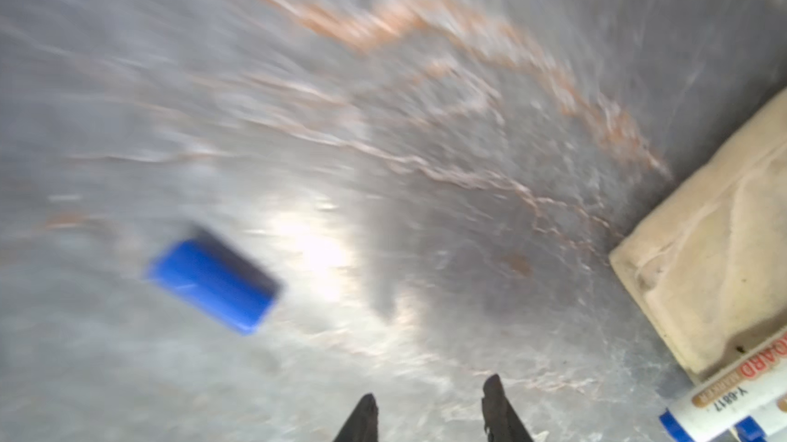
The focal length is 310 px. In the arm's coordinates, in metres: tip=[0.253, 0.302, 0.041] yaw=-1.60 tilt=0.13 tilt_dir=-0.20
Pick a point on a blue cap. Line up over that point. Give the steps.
Blue cap: at (187, 271)
Where the gripper would land: (427, 349)
Offset right in the picture ≈ -0.079 m
Offset up in the picture ≈ 0.035 m
Picture right, in the arm's axes = (cos(yaw), sin(yaw)) = (cos(-1.60), sin(-1.60)) = (-0.029, -1.000)
Picture up, in the arm's axes = (-sin(yaw), cos(yaw)) = (1.000, -0.029)
Move = offset right × picture right + offset up × picture up = -0.079 × (-0.029, -1.000) + 0.035 × (1.000, -0.029) = (0.037, 0.078) m
Target = tip + move = (0.253, 0.302) + (0.037, 0.078) = (0.290, 0.380) m
Length of the move = √(0.037² + 0.078²) = 0.086 m
Lined up to begin with (within 0.02 m)? 0.086 ≥ 0.02, so no
